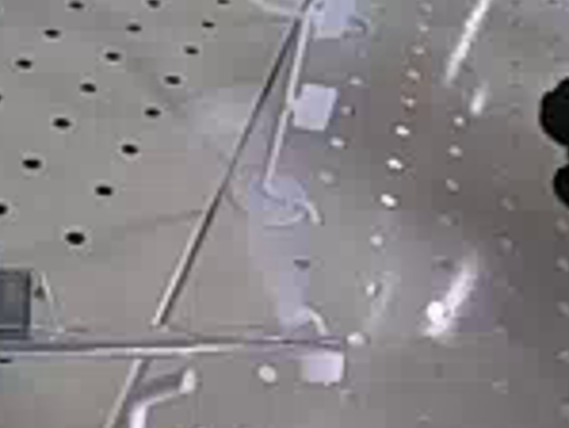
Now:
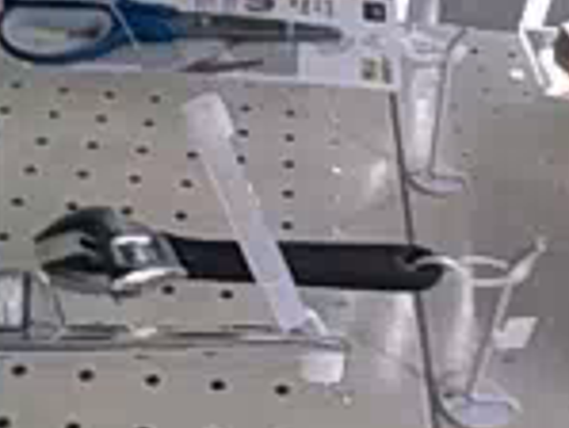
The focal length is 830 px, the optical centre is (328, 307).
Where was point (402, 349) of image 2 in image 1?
[215, 135]
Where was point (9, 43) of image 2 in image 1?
out of view
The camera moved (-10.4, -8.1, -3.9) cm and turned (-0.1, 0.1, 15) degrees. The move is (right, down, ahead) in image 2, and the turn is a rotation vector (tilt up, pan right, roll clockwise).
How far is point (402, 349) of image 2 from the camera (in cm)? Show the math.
In image 1: (215, 135)
Lens distortion: small
Corrected for the turn = (215, 135) rotated by (0.1, -0.1, -15) degrees = (173, 169)
Parallax in x = 173 - 402 = -229 px
Pixels from centre = 173 - 328 = -155 px
Depth = (focal length * move right - pixels from centre * move ahead) / parallax = (830 * (-10.4) - (-155) * (-3.9)) / (-229) = (-8632 - 604.5) / (-229) = -9236.5 / (-229) = 40.3 cm
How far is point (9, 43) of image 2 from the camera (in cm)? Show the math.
In image 1: out of view, so can't triangulate
Estimated depth ≈ 41.4 cm
